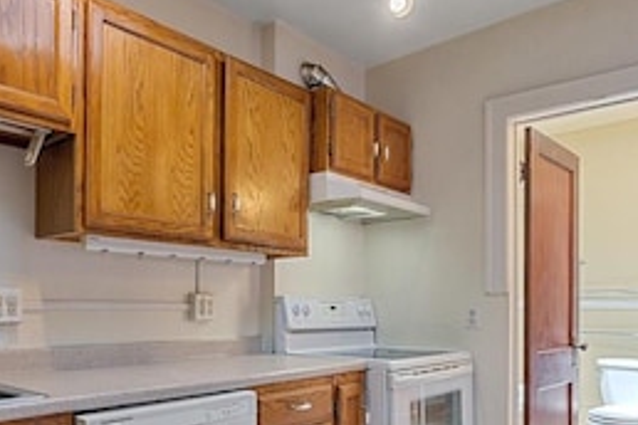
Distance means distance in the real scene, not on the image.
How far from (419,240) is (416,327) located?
0.45 meters

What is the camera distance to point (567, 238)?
334 cm

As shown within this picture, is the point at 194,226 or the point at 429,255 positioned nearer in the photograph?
the point at 194,226

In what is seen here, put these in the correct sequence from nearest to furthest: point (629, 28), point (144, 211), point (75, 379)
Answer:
1. point (75, 379)
2. point (144, 211)
3. point (629, 28)

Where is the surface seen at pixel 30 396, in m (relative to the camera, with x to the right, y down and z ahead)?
(-0.69, 0.44, 1.25)

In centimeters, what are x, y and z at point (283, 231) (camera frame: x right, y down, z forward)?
(-17, 11, 245)

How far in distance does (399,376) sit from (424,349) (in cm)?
70

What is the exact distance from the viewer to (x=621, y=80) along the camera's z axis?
262 cm

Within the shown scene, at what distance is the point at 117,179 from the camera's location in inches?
73.0

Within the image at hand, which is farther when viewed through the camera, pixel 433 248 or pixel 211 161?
pixel 433 248

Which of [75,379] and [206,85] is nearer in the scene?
[75,379]

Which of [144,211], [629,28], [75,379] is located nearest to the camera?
[75,379]

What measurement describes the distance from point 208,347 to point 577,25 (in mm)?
2108

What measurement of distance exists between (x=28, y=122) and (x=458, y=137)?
204 centimetres

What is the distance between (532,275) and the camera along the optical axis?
288 cm

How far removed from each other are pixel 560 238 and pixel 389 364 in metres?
1.47

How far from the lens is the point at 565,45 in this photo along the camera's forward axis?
2.81m

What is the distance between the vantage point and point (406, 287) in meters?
3.08

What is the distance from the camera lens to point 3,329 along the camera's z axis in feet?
5.79

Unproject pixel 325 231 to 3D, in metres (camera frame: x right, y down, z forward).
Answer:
(0.01, 0.13, 3.01)

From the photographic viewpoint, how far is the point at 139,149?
1.94 meters

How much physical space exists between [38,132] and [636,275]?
155 inches

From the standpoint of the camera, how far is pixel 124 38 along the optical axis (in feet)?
6.41
